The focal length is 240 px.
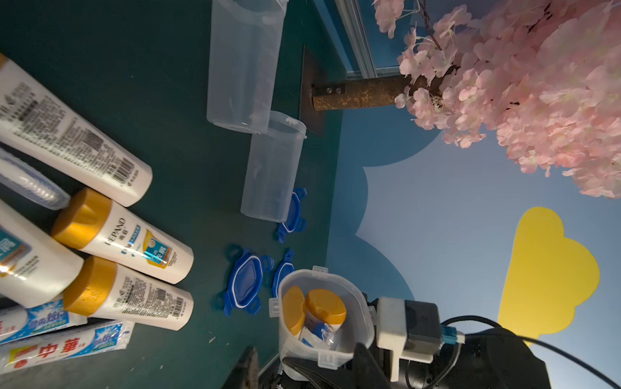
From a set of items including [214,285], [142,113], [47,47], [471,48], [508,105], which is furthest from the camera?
[471,48]

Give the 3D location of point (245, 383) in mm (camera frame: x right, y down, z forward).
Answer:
(-20, 53, 68)

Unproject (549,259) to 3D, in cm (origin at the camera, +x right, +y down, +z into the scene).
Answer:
(57.5, 14.8, 58.0)

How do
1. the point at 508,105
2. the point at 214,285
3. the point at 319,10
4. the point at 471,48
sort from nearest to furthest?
1. the point at 214,285
2. the point at 508,105
3. the point at 471,48
4. the point at 319,10

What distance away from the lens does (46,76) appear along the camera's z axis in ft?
0.544

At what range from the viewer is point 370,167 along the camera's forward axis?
30.10 inches

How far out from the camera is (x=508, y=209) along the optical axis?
0.621 meters

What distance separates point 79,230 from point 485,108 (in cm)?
50.6

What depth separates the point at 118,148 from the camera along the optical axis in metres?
0.189

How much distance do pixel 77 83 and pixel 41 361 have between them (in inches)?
7.57

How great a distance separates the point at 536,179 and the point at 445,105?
0.383 metres

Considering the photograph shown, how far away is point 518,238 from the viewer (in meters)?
0.607

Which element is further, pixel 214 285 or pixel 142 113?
pixel 214 285

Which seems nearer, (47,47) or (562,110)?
(47,47)

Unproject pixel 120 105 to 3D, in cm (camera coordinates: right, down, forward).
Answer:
(-16.3, -7.0, 20.7)

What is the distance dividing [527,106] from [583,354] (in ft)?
1.989

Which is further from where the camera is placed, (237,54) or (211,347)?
(211,347)

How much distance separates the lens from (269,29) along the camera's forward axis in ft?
0.877

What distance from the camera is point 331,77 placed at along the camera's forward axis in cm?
64.0

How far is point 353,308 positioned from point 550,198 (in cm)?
65.9

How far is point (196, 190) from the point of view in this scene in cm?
28.6

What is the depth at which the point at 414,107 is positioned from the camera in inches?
17.46

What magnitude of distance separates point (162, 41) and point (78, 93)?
0.298 feet
